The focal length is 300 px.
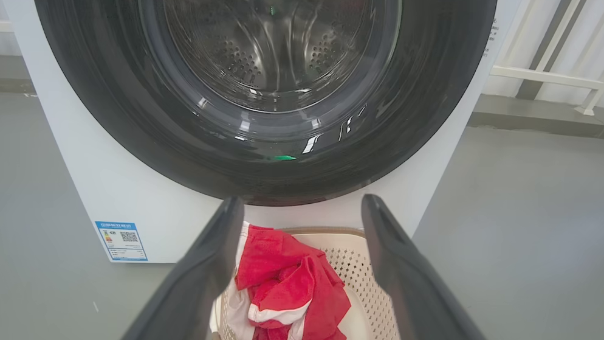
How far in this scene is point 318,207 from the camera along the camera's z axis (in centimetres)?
50.7

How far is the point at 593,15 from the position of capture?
3.861 feet

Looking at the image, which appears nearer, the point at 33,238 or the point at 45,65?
the point at 45,65

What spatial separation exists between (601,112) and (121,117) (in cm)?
201.0

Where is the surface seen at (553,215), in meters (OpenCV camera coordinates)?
(0.734, 0.132, 0.846)

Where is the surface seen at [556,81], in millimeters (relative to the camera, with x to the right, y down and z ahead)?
(1220, -424, 1356)

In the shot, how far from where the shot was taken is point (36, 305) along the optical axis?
1.668 ft

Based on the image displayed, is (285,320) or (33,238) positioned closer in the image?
(285,320)

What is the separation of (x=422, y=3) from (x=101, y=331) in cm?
66.9

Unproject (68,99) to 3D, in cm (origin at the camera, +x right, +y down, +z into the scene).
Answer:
(-29.8, -9.0, 36.5)

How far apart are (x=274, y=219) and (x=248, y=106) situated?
0.20 m

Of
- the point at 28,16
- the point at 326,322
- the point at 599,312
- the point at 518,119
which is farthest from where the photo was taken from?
the point at 518,119

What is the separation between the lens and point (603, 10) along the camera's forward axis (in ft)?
3.82

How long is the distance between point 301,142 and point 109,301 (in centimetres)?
45.6

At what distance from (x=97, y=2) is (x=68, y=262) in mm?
520

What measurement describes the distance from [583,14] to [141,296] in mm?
1858

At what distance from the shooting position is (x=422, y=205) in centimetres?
52.4

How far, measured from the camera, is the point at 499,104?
1373mm

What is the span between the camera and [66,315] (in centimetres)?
50.3

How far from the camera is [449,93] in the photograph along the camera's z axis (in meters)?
0.35

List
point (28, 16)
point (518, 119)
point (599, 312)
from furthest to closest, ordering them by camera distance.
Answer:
point (518, 119) > point (599, 312) > point (28, 16)

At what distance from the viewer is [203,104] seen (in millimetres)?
397

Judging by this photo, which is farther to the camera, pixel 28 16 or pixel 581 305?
pixel 581 305
